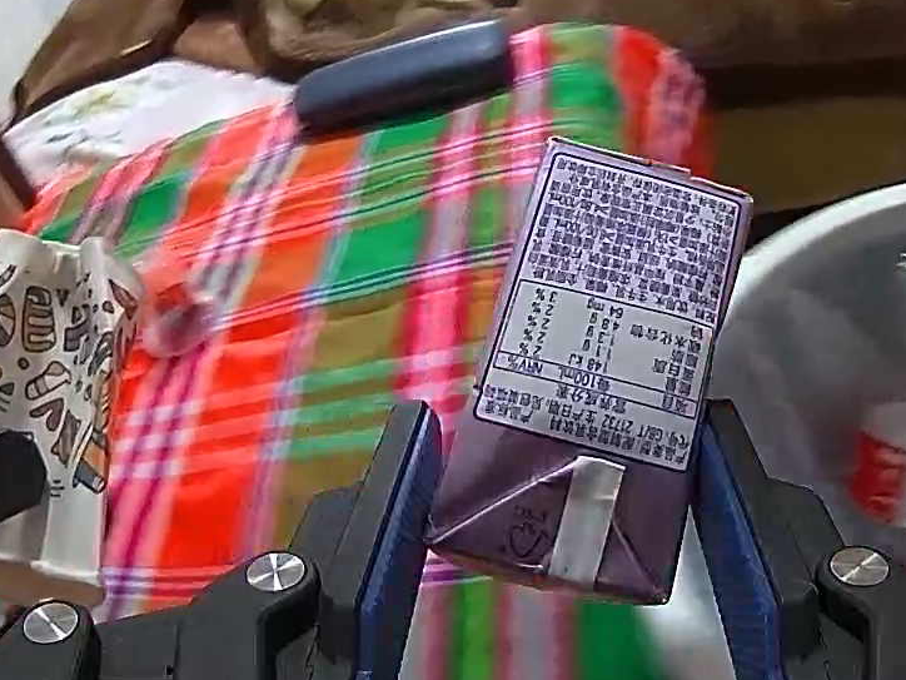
### At which pixel can you see the purple carton, and how far away, in m?
(606,368), 0.11 m

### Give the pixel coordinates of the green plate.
I don't see a green plate.

